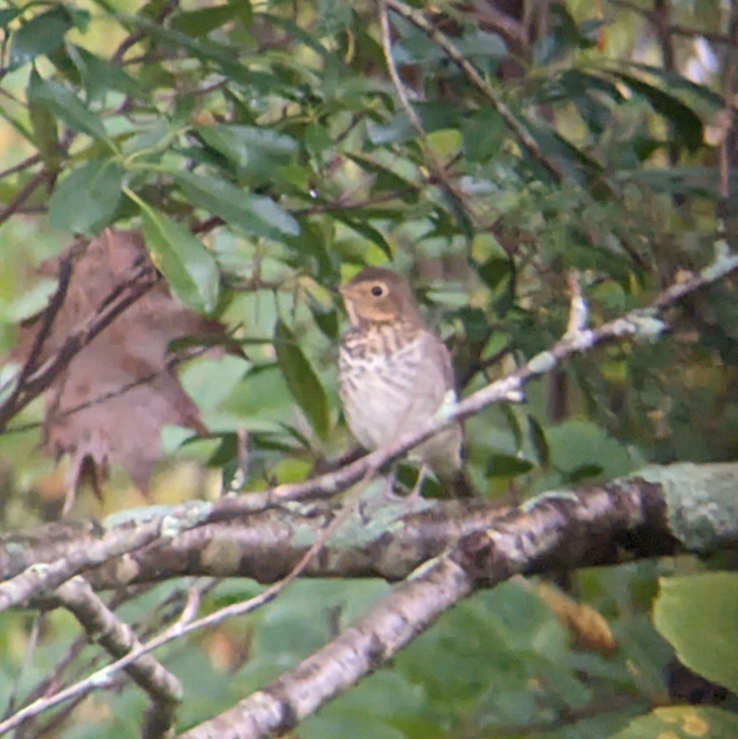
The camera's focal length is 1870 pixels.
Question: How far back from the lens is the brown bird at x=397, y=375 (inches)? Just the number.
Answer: 45.7

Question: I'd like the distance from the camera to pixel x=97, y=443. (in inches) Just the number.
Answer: 35.5

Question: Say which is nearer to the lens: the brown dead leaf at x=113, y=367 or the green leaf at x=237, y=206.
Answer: green leaf

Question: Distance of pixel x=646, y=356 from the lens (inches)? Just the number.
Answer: 36.6

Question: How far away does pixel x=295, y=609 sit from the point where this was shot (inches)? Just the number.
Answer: 37.6

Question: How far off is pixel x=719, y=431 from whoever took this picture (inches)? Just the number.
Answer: 39.6

